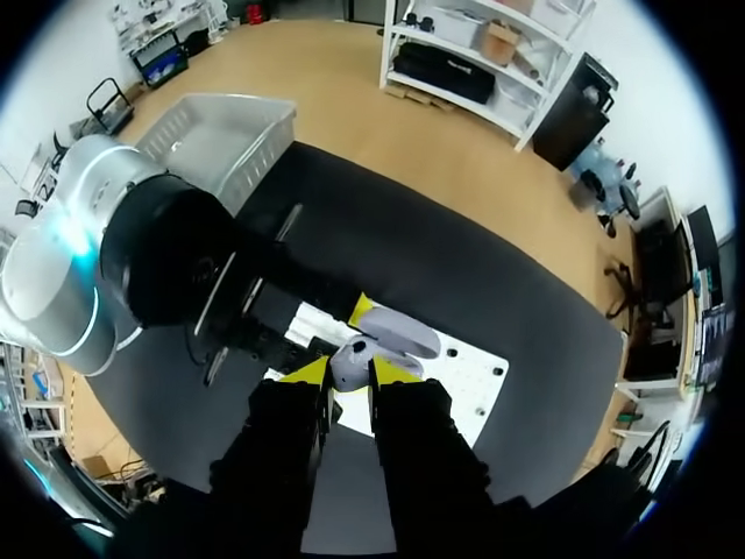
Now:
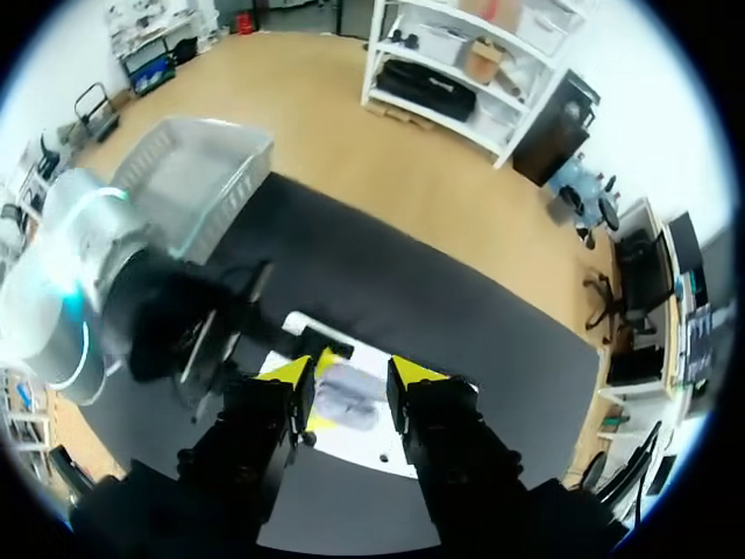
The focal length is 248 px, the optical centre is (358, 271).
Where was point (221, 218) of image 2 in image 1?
[244, 183]
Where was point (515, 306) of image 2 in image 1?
[543, 279]
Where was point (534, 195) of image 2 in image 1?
[556, 179]
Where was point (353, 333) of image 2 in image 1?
[382, 300]
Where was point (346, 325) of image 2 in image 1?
[375, 292]
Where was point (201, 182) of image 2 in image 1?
[222, 154]
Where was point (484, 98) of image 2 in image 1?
[503, 80]
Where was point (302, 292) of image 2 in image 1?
[329, 256]
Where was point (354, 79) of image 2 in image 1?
[371, 64]
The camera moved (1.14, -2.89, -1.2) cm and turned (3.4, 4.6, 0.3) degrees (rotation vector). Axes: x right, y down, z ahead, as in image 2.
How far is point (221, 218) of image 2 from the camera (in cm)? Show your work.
Match in image 1: (244, 183)
Lens distortion: too large to triangulate
Estimated depth ~ 32.4 cm
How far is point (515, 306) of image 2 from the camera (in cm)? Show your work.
Match in image 1: (543, 279)
Lens distortion: too large to triangulate
Estimated depth ~ 36.7 cm
